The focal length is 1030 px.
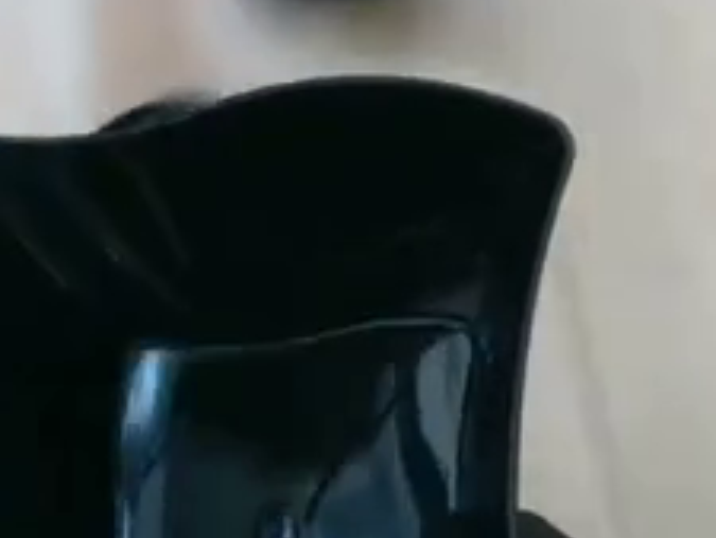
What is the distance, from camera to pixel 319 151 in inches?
4.99

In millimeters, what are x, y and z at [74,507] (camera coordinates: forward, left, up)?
(129, 36, -30)

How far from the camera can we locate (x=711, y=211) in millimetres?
251

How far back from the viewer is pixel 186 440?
0.130m

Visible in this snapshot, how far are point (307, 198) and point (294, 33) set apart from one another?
0.205 meters

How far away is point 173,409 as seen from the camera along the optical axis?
0.132 metres

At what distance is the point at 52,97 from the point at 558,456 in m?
0.204

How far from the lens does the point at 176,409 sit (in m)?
0.132

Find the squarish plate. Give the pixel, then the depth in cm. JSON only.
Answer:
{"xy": [224, 440], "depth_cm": 12.9}

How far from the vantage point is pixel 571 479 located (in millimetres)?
227

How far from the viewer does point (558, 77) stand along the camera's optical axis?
0.284 m

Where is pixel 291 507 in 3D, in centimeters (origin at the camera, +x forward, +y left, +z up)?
(12.2, 0.8, -2.9)

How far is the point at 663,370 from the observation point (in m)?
0.234
